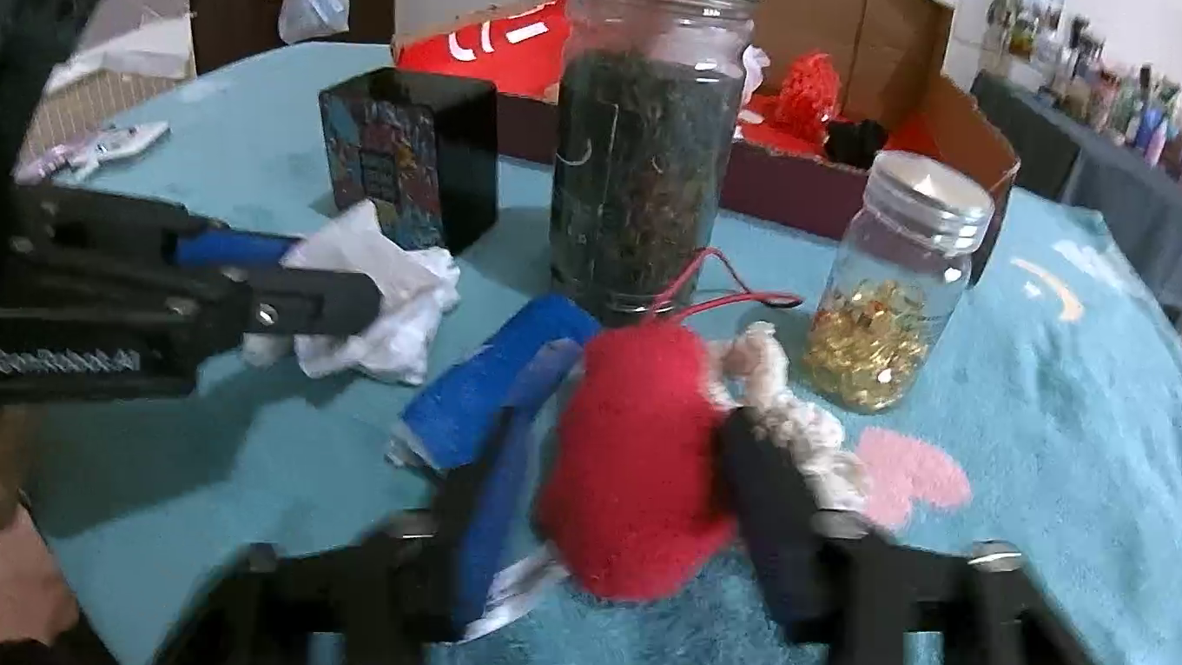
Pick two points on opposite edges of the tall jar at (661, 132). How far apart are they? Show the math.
Real span ≈ 5.3 cm
Opposite edges: (560, 122), (731, 140)
Span in the image = √((731 - 560)² + (140 - 122)²) = 172 px
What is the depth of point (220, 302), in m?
0.090
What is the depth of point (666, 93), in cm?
13.9
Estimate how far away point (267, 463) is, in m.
0.121
